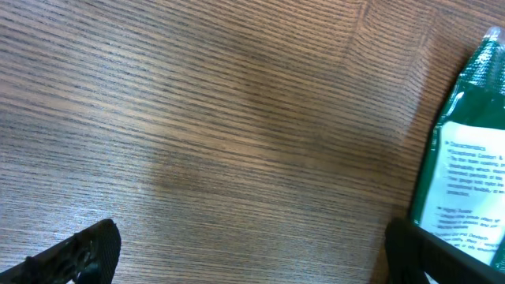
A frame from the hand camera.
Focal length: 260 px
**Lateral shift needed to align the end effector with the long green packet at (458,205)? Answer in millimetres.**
right by 114 millimetres

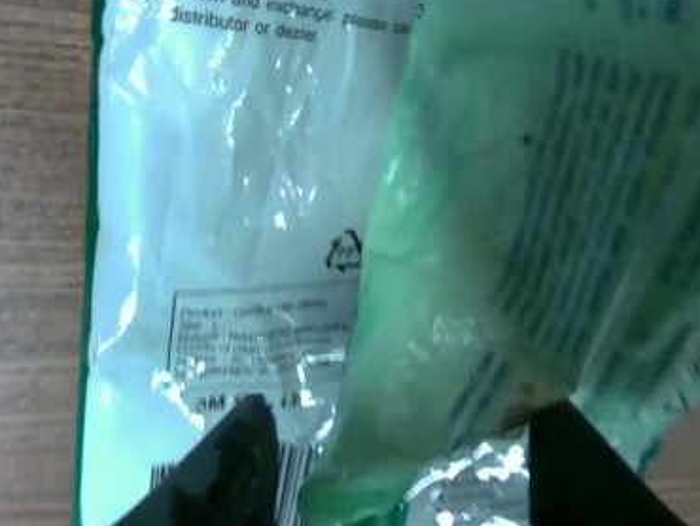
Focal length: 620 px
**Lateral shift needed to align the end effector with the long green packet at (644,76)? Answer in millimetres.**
right by 36 millimetres

